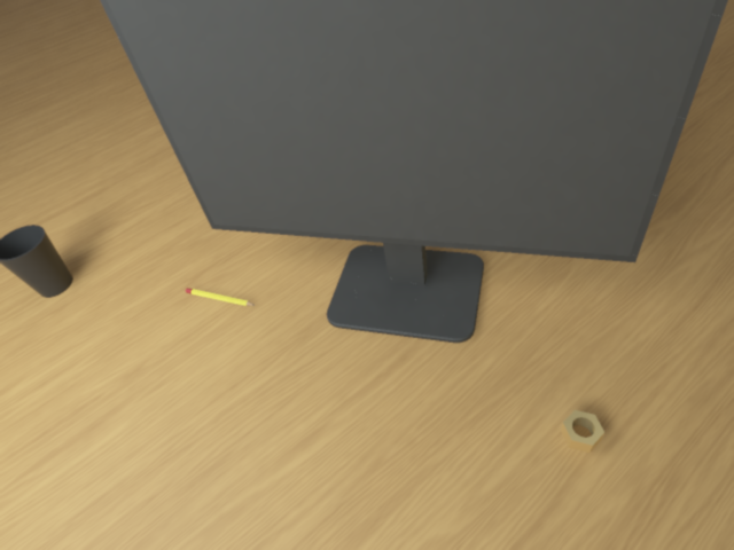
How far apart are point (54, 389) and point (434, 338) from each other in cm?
56.1

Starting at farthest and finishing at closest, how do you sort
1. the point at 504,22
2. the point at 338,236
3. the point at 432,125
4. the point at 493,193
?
the point at 338,236, the point at 493,193, the point at 432,125, the point at 504,22

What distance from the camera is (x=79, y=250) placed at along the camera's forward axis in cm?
96.7

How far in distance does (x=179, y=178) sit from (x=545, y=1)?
85.1cm

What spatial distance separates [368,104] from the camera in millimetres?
555

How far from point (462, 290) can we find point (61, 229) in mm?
805

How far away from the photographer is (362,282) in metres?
0.796

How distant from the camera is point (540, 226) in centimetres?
62.0

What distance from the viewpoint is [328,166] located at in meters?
0.634

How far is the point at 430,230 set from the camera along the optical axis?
2.203 ft

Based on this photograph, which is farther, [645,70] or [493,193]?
[493,193]

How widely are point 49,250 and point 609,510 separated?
88.8cm

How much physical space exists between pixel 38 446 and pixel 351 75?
2.082ft

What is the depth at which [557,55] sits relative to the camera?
46.8cm

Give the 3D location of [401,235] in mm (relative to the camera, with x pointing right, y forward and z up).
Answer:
(47, 691, 54)

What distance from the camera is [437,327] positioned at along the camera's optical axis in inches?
28.31

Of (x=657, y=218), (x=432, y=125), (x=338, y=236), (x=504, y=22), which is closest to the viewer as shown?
(x=504, y=22)

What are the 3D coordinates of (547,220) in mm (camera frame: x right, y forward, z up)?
(216, 611, 65)

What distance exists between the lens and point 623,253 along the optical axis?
24.37 inches

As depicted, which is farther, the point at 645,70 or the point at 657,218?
the point at 657,218

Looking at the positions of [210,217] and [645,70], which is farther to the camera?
[210,217]

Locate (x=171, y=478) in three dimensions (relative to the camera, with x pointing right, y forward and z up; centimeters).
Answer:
(-24.2, 63.3, -25.2)

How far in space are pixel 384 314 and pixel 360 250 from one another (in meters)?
0.144
